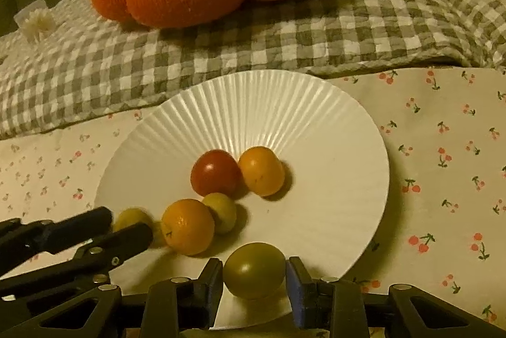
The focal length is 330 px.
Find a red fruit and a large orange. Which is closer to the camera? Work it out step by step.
Red fruit: at (216, 172), depth: about 23.0 cm
Large orange: at (186, 222), depth: about 19.5 cm
Compare the depths: 19.5 < 23.0
Closer to the camera: large orange
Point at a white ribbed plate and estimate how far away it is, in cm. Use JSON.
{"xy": [332, 148], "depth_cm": 22.8}
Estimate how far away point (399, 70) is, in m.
0.261
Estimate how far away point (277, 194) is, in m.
0.240
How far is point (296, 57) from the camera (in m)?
0.297
